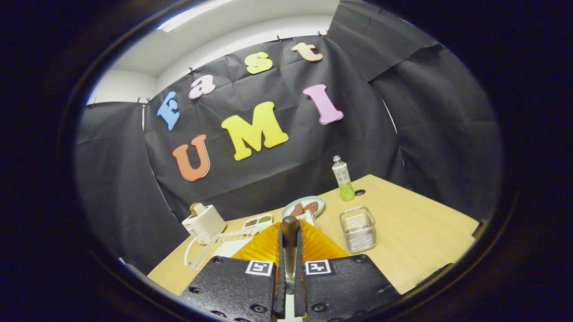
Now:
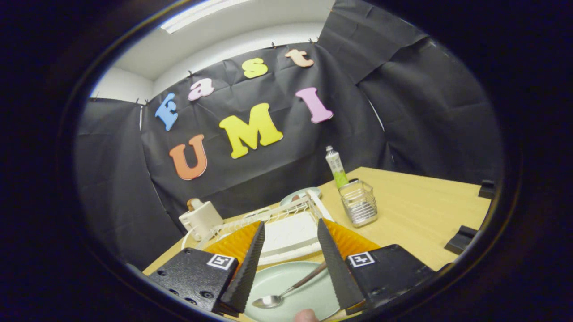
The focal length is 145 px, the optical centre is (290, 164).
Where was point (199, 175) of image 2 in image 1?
[202, 177]
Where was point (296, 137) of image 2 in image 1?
[302, 138]
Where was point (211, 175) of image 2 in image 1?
[215, 177]
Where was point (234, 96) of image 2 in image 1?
[236, 93]
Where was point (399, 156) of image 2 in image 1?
[411, 162]
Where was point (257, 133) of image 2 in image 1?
[260, 134]
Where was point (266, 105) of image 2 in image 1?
[270, 104]
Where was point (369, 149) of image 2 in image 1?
[379, 153]
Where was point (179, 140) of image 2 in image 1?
[181, 140]
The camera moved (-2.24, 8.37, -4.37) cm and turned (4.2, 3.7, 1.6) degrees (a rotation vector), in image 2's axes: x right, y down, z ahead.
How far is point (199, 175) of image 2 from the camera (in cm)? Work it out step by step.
In image 1: (202, 177)
Lens distortion: too large to triangulate
Depth ≈ 80.4 cm
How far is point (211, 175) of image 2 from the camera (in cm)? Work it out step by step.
In image 1: (215, 177)
Lens distortion: too large to triangulate
Depth ≈ 81.9 cm
